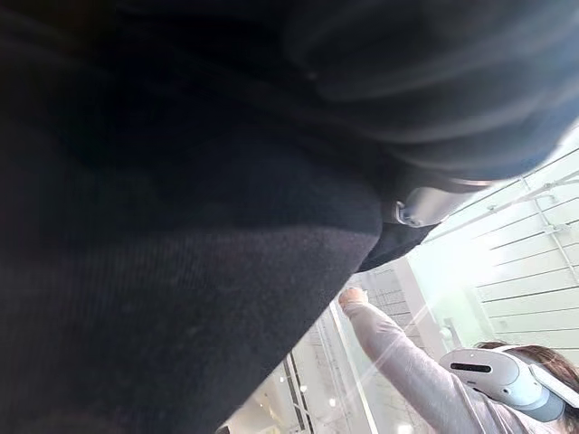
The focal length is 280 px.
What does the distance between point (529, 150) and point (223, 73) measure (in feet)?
0.228

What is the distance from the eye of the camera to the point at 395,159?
0.082 m

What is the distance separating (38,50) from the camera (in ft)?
0.154

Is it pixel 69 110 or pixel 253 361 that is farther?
pixel 253 361

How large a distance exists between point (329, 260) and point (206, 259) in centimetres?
3.3

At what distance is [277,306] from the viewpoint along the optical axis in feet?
0.234

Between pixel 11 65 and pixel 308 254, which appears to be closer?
pixel 11 65

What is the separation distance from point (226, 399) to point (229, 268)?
0.104ft

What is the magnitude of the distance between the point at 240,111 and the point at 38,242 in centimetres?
4.6

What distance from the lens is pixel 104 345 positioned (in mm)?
53

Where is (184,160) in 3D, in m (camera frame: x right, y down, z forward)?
(-0.023, -0.015, 0.059)

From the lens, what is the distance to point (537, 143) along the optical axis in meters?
0.062

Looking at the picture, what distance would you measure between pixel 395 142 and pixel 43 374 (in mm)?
83

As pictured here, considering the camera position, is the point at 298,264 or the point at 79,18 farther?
the point at 298,264

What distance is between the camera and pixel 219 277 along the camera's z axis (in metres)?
0.062

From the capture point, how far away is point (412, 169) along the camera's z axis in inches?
3.24

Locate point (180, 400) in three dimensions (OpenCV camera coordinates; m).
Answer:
(-0.024, 0.035, 0.060)

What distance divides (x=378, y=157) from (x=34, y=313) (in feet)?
0.270

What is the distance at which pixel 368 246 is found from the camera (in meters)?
0.084

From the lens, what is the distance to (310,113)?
6.7 cm

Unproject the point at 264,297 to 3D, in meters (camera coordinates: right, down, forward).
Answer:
(-0.008, 0.016, 0.069)
